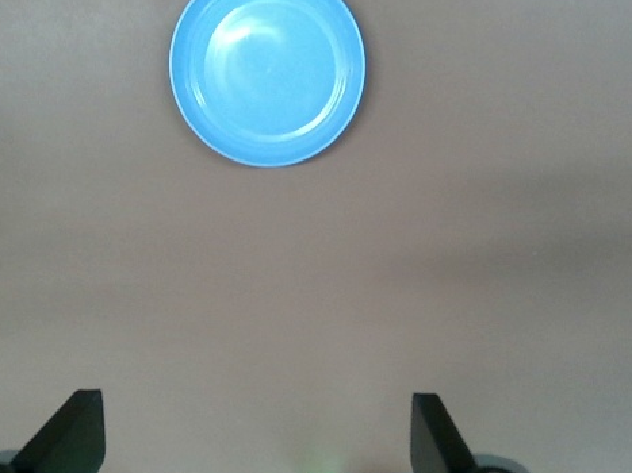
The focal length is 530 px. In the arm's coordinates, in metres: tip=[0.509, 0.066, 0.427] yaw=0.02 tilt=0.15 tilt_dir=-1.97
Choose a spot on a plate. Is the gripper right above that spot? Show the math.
Plate: at (268, 56)
Where the gripper would land: (306, 171)
Error right in the picture ≈ -0.040 m
Error up in the picture ≈ 0.123 m
Picture right, in the arm's axes = (cos(yaw), sin(yaw)) = (cos(0.02), sin(0.02)) = (1.000, 0.020)
Picture up, in the arm's axes = (-sin(yaw), cos(yaw)) = (-0.020, 1.000)
Move = error right × picture right + error up × picture up = -0.040 × (1.000, 0.020) + 0.123 × (-0.020, 1.000) = (-0.042, 0.122) m
Goal = tip + move = (0.509, 0.066) + (-0.042, 0.122) = (0.467, 0.188) m
Length of the move = √((-0.042)² + 0.122²) = 0.129 m
Lined up (within 0.02 m)? 0.129 ≥ 0.02, so no
